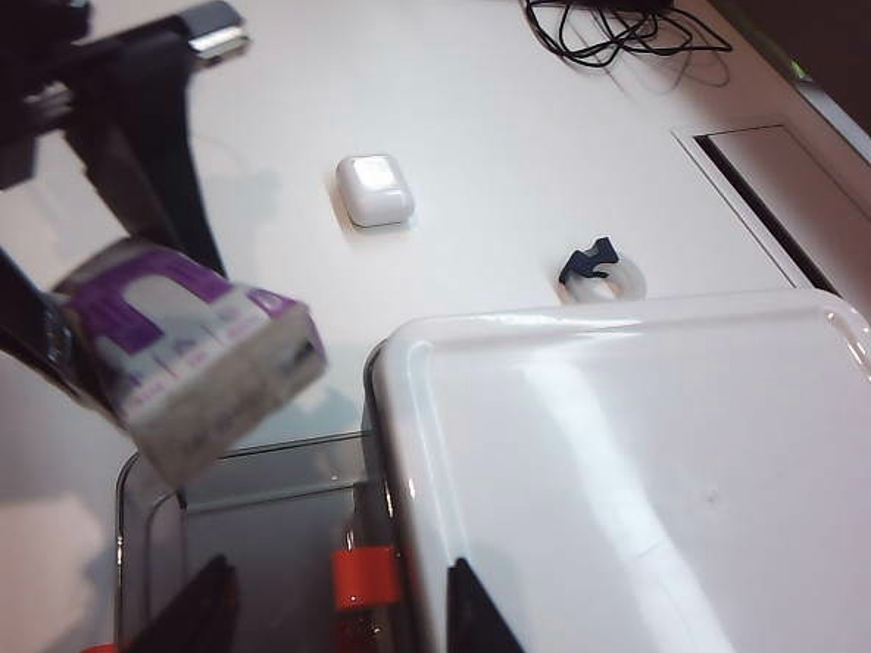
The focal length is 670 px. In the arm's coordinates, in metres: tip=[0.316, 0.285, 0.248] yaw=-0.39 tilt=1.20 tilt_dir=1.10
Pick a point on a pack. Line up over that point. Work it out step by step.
Pack: at (187, 355)
Where the gripper would land: below the picture
Offset right in the picture: about -0.037 m
Offset up in the picture: about 0.059 m
Picture right, in the arm's axes = (cos(yaw), sin(yaw)) = (cos(-0.39), sin(-0.39)) = (0.925, -0.380)
Picture up, in the arm's axes = (-sin(yaw), cos(yaw)) = (0.380, 0.925)
Move = offset right * picture right + offset up * picture up = -0.037 * (0.925, -0.380) + 0.059 * (0.380, 0.925) = (-0.012, 0.069) m
Goal = tip + move = (0.316, 0.285) + (-0.012, 0.069) = (0.304, 0.354) m
Length of the move = sqrt((-0.012)^2 + 0.069^2) = 0.070 m
Lined up already (within 0.02 m)? 0.070 >= 0.02, so no
